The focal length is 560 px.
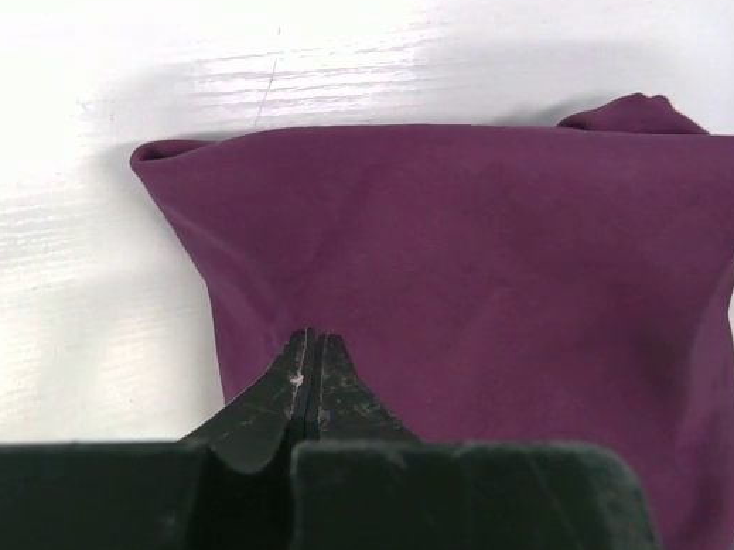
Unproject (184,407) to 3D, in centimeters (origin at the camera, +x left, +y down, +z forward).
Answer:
(8.0, 5.8, 23.6)

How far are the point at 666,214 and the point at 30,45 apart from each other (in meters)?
0.232

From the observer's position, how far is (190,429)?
0.788 feet

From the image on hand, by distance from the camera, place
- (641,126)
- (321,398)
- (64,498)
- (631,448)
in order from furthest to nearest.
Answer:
(631,448), (641,126), (321,398), (64,498)

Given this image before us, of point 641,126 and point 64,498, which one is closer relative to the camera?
point 64,498

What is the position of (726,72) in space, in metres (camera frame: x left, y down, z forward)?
(-0.197, -0.111, 0.312)

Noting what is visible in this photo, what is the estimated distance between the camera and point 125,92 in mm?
194

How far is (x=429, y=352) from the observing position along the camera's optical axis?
204mm

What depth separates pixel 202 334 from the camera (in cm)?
23.1

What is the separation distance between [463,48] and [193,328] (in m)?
0.167

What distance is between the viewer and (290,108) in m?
0.220

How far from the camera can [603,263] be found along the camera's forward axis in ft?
0.700

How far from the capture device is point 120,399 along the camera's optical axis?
22.4 cm

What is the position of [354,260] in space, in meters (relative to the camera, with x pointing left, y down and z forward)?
(0.004, -0.005, 0.184)

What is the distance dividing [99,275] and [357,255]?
102mm

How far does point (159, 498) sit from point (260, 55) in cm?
20.4

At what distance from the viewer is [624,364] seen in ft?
0.789

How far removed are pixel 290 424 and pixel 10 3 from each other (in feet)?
0.579

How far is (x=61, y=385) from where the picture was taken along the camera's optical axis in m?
0.212

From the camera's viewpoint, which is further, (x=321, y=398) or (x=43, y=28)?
(x=43, y=28)

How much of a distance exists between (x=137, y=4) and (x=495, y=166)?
0.136m

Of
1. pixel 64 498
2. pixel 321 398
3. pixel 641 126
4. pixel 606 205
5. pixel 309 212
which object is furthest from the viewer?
pixel 641 126

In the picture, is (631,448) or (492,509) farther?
(631,448)
